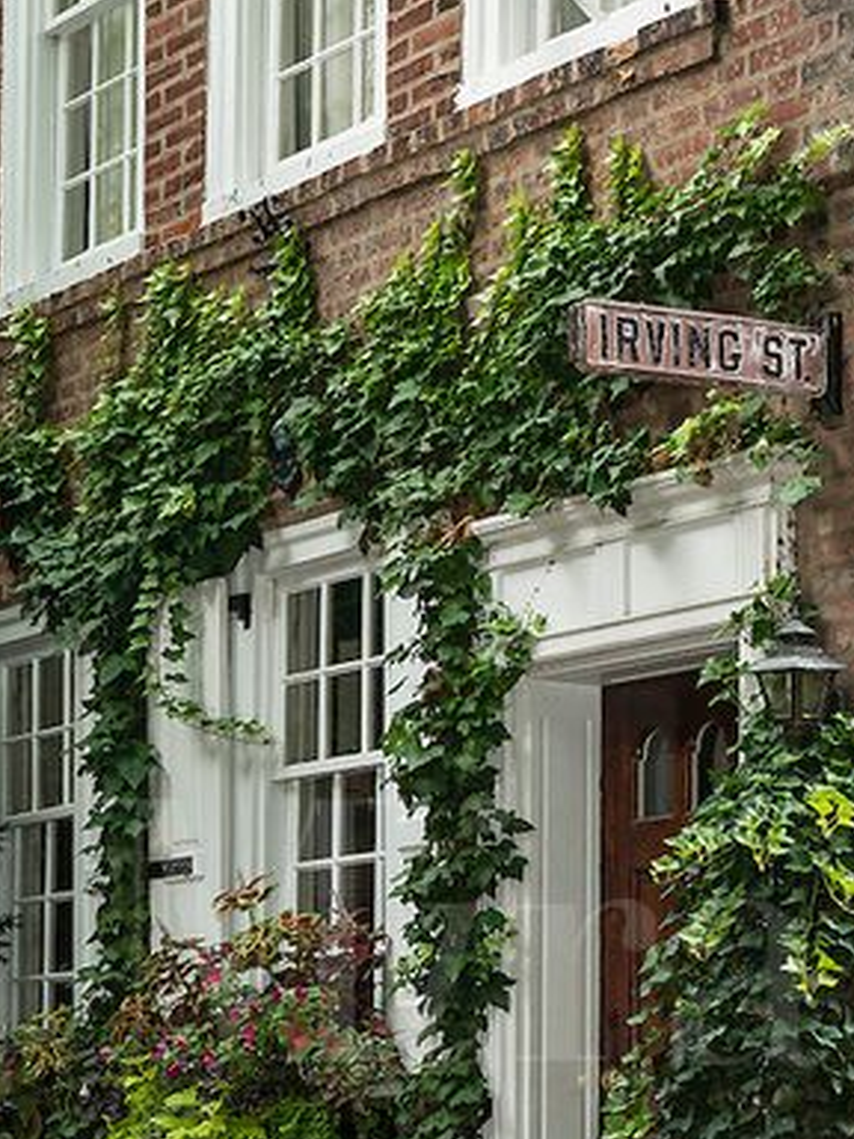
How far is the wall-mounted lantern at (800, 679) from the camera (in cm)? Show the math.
Edges: (773, 631), (825, 719)
True size ≈ 24.6 cm
Size in pixels = √((825 − 773)² + (719 − 631)²) = 102 px
Focal length ≈ 3110 px
Distance = focal length × true size ÷ size in pixels = 3110 × 24.6 ÷ 102 = 750.1 cm
